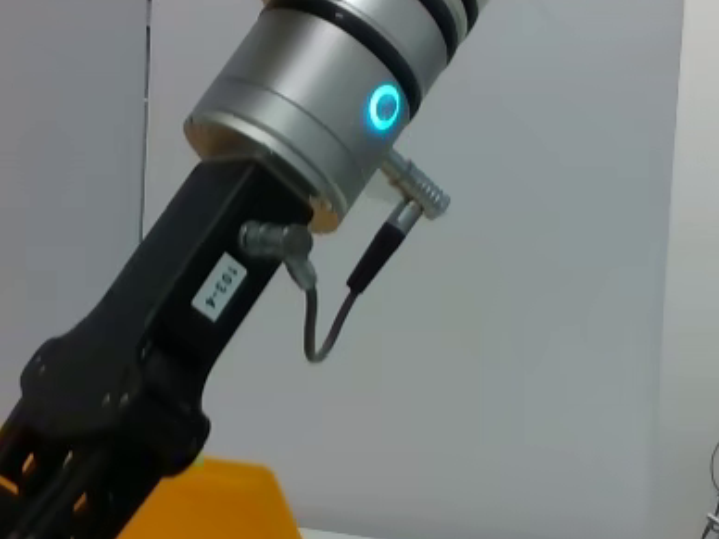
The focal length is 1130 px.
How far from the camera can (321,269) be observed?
87.4 cm

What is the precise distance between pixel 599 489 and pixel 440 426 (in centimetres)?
12.4

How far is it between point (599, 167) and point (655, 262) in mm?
79

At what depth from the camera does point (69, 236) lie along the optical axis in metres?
0.800

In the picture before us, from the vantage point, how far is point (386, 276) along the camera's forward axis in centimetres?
86.3

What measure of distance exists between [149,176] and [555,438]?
0.376m

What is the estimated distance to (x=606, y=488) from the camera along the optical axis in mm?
832

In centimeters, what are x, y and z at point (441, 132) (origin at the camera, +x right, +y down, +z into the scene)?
(6.1, -10.3, 85.1)

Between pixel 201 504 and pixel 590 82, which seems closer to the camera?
pixel 201 504

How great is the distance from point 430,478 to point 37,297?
32.2 centimetres

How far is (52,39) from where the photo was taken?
76.8 centimetres

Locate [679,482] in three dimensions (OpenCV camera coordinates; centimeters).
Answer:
(72.8, 48.8, 261.6)

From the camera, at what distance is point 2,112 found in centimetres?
71.5

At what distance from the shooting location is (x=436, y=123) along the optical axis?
85.2cm

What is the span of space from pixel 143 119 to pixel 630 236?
1.268 feet

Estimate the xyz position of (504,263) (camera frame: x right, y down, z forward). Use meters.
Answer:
(0.108, -0.004, 0.844)

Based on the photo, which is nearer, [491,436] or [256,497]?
[256,497]

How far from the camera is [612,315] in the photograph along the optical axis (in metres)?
0.828

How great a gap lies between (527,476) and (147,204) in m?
0.365

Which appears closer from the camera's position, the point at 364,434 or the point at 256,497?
the point at 256,497

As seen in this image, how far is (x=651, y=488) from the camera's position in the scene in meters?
0.828
